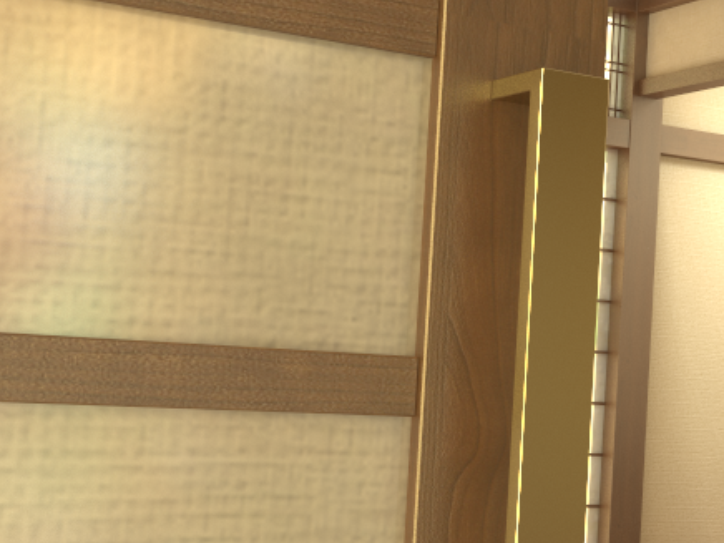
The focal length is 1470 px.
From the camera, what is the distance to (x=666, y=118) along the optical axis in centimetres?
733

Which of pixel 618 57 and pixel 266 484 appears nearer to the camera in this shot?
pixel 266 484

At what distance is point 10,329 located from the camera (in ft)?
2.13

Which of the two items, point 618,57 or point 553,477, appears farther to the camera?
point 618,57

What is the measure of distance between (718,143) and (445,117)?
6.91 metres

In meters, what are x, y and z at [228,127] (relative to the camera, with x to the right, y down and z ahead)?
(-0.06, -0.07, 0.69)

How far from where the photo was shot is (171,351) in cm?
67

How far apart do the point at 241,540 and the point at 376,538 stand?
71 millimetres

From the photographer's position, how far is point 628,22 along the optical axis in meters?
7.23

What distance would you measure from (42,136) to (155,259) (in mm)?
74

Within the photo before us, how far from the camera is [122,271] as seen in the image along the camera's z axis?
67 cm

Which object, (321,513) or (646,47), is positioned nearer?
(321,513)

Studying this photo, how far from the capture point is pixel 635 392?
7118 mm

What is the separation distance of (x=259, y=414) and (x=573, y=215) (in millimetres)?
179

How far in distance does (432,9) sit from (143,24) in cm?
15

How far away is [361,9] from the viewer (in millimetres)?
722

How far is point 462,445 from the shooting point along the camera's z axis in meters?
0.74

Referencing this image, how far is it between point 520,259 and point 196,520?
212 millimetres

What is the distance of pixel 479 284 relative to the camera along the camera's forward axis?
743 mm

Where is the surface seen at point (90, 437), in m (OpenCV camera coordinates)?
(-0.12, 0.07, 0.66)

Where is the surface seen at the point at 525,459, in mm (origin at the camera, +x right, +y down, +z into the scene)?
(78, 90, 698)

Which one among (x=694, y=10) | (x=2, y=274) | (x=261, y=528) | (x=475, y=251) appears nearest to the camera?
(x=2, y=274)

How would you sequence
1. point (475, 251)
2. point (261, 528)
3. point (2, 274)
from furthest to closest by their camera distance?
point (475, 251)
point (261, 528)
point (2, 274)
